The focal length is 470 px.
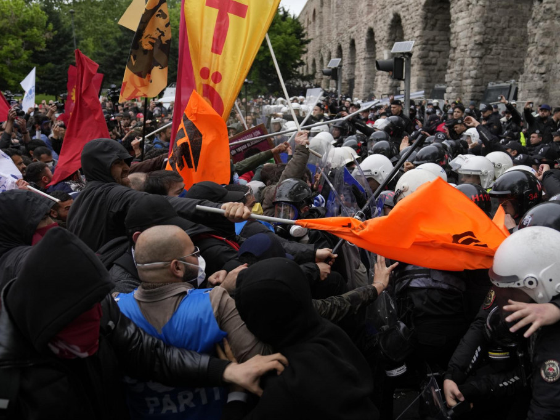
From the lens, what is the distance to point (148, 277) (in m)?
2.13

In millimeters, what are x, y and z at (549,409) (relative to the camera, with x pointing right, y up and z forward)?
(1147, -852, 2020)

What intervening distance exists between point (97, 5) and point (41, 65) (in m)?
31.8

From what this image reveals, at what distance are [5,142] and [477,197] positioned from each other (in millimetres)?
6816

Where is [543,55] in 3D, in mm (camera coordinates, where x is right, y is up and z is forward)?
(7649, 4505, 13780)

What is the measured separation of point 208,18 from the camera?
15.4 ft

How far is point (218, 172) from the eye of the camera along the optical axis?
4353 millimetres

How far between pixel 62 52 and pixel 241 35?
133 ft

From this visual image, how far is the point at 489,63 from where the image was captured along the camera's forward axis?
17303 millimetres

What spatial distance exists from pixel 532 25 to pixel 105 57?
3176 centimetres

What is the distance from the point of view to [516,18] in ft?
55.8

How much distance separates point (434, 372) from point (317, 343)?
152cm

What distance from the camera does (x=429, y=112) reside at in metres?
15.3

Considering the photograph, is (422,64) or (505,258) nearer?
(505,258)

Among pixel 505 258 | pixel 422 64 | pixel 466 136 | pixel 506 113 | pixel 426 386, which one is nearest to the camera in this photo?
pixel 505 258

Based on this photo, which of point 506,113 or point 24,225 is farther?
point 506,113

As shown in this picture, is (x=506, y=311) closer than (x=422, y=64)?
Yes

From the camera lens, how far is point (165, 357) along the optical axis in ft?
6.52

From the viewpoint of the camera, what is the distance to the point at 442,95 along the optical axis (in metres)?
19.6

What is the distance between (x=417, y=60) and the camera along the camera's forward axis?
71.2 ft

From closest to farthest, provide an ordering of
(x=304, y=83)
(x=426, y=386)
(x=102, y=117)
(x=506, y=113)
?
(x=426, y=386) → (x=102, y=117) → (x=506, y=113) → (x=304, y=83)

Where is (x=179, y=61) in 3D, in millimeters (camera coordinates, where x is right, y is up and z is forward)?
(-1020, 1505, 4828)

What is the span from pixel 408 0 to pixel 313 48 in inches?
1406
